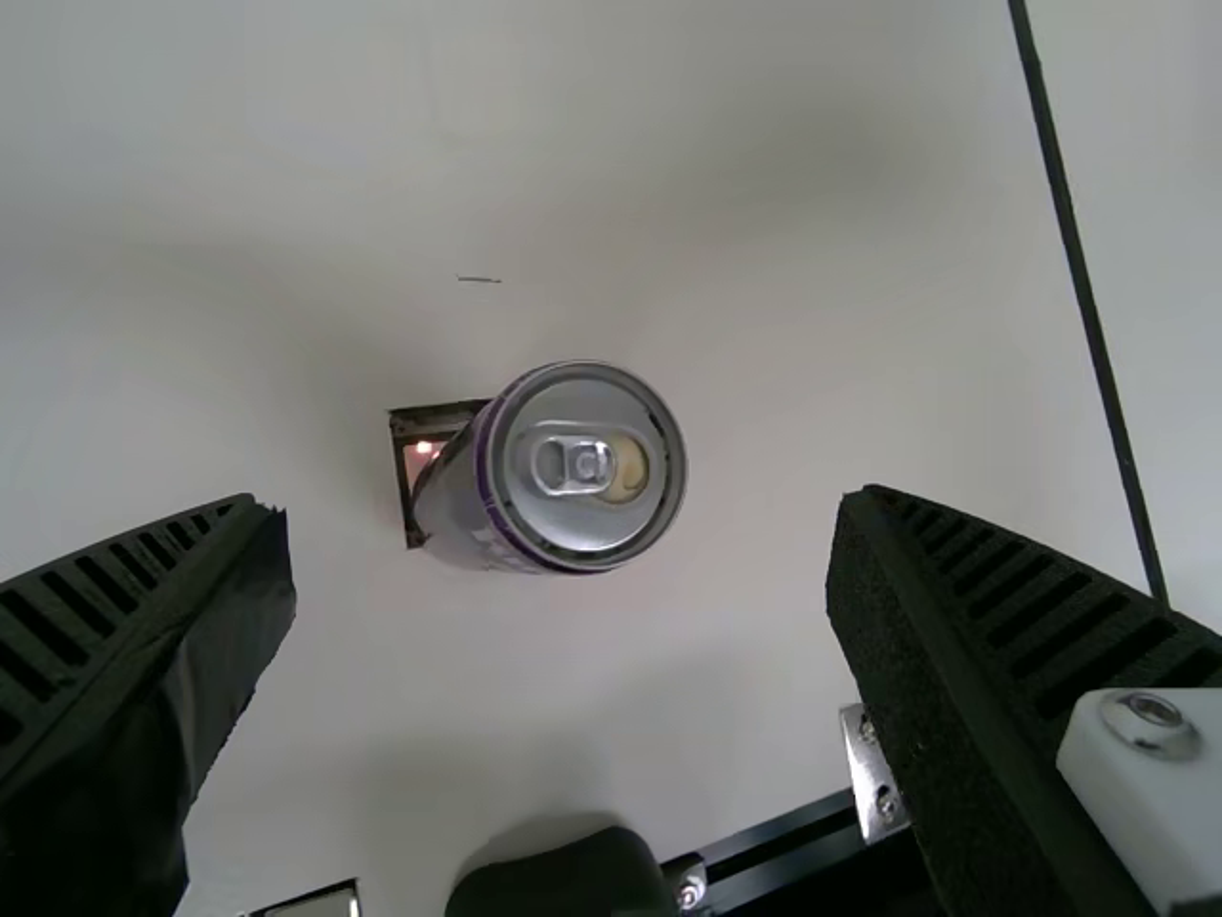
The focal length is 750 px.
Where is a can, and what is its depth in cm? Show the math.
Pixel: (562, 478)
Edges: (549, 365), (549, 572)
Size in the image = 572 − 365 = 207 px
Physical size ≈ 5.3 cm
Distance = focal length × physical size / size in the image = 750 × 5.3 / 207 = 19.2 cm
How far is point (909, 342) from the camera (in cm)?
45.1
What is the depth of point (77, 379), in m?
0.284
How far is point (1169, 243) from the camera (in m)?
0.562
